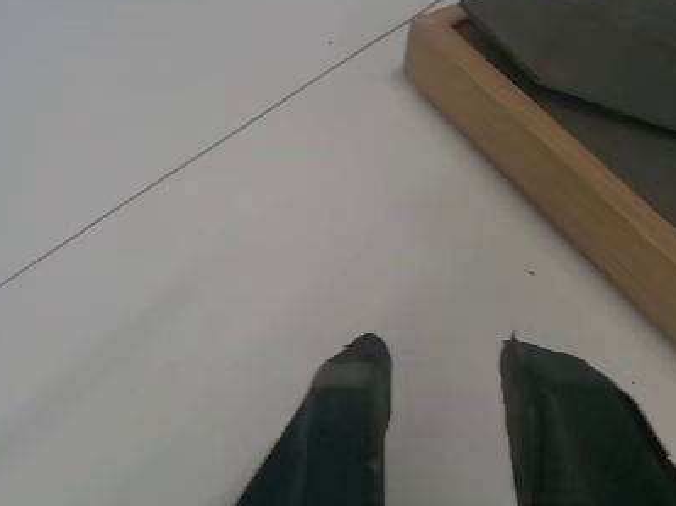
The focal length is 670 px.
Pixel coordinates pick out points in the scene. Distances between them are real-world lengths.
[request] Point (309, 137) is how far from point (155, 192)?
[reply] around 2.2 inches
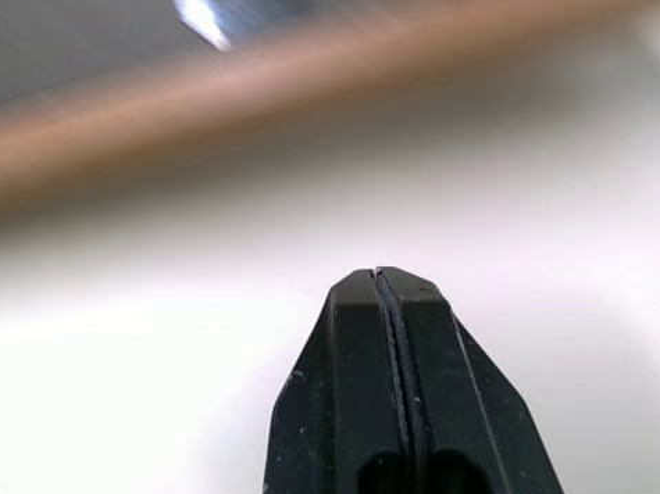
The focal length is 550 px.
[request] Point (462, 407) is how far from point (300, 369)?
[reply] around 0.8 inches
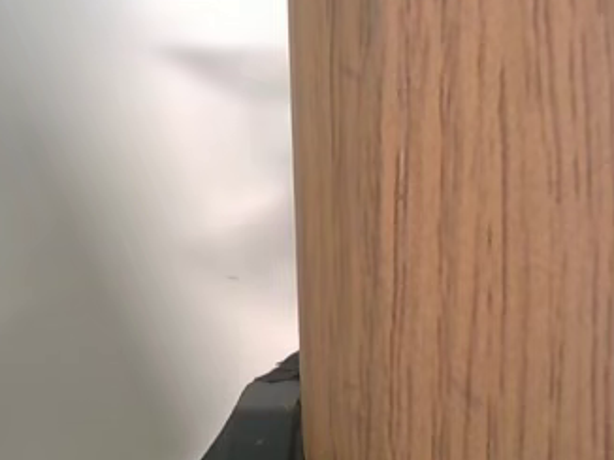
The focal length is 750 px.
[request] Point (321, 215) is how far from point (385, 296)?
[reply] around 0.4 inches
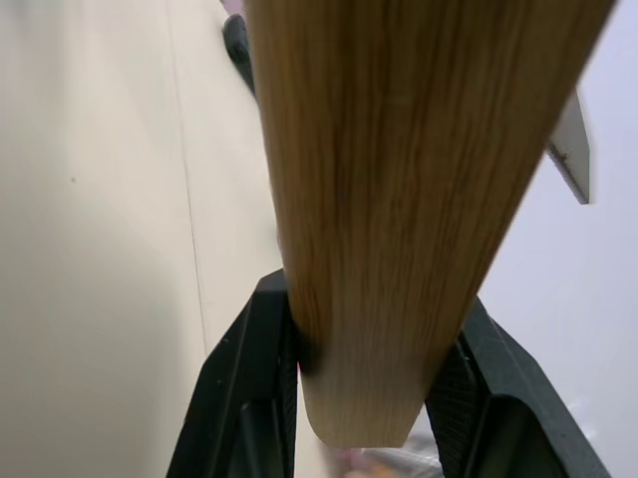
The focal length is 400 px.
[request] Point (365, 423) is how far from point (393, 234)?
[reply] around 2.4 inches
